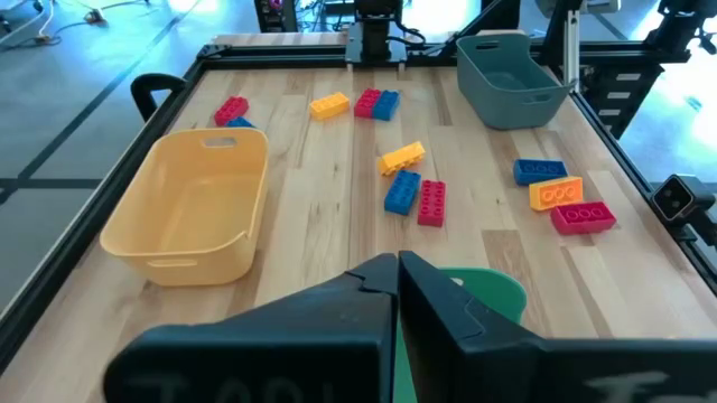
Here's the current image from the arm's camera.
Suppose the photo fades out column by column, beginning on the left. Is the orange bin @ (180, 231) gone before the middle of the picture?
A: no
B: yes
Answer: B
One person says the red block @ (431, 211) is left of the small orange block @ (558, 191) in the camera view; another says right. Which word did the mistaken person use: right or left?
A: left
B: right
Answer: B
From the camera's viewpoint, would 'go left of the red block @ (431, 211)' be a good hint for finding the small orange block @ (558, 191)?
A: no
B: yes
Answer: A
